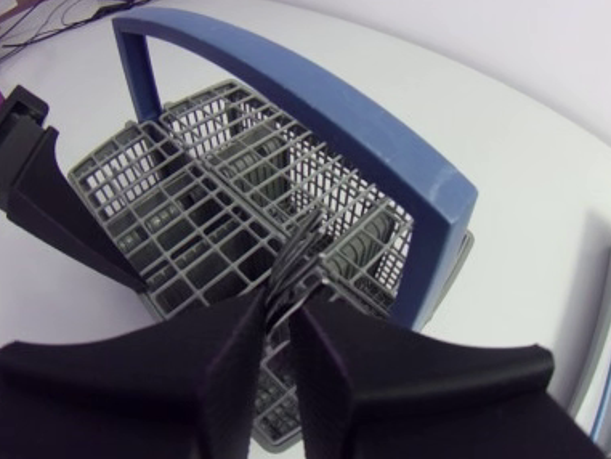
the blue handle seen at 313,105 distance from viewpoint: 9.1 cm.
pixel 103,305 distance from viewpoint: 28.0 cm.
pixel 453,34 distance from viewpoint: 50.9 cm.
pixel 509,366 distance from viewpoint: 4.3 cm.
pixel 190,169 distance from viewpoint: 20.6 cm.
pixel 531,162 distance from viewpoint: 39.1 cm.
